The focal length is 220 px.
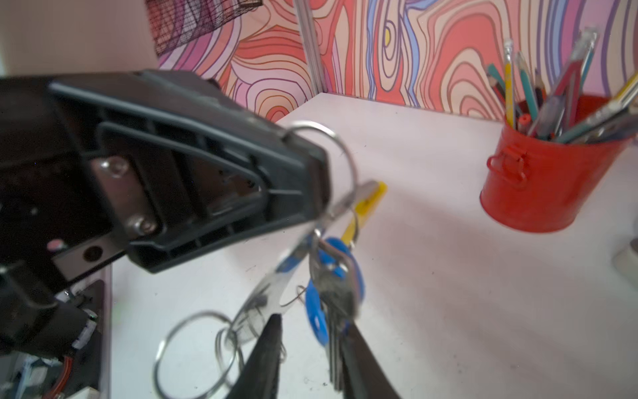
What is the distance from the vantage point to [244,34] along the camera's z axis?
0.602 meters

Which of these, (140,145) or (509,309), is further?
(509,309)

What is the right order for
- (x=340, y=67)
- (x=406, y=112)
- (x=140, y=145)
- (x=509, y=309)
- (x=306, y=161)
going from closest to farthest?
(x=306, y=161)
(x=140, y=145)
(x=509, y=309)
(x=406, y=112)
(x=340, y=67)

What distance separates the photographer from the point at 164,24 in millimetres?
479

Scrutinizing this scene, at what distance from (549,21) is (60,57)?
551 mm

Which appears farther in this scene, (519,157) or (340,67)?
(340,67)

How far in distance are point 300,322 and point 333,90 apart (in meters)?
0.702

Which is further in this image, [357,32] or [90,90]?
[357,32]

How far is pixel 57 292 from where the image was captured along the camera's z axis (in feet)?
0.267

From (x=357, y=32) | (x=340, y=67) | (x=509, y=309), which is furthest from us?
(x=340, y=67)

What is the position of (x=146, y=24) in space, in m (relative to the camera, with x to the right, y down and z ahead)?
(-0.067, -0.068, 0.093)

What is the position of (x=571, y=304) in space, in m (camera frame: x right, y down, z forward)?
(0.253, 0.094, 0.212)

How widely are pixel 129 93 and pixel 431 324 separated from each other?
0.290 metres

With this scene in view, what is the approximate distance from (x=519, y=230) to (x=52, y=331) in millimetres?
613

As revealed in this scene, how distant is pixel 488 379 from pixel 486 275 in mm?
96

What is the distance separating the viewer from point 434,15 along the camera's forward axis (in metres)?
0.437

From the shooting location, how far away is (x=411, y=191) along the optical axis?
0.361 m

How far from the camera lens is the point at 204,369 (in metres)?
0.267

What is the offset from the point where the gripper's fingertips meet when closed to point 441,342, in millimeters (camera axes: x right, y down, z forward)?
(136, 83, 126)

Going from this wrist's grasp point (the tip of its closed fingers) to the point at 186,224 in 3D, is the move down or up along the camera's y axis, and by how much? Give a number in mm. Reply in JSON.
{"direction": "up", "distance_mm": 41}

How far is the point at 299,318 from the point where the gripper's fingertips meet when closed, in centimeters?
20.1

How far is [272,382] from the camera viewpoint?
71 millimetres

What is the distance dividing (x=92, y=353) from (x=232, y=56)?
64.6 cm

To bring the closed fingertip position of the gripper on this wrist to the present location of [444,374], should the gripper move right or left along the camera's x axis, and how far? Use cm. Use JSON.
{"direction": "right", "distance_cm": 12.8}

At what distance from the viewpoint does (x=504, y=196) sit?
26.3 cm

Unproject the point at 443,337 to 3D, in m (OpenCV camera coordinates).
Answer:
(0.137, 0.131, 0.223)

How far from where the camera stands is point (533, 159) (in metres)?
0.217
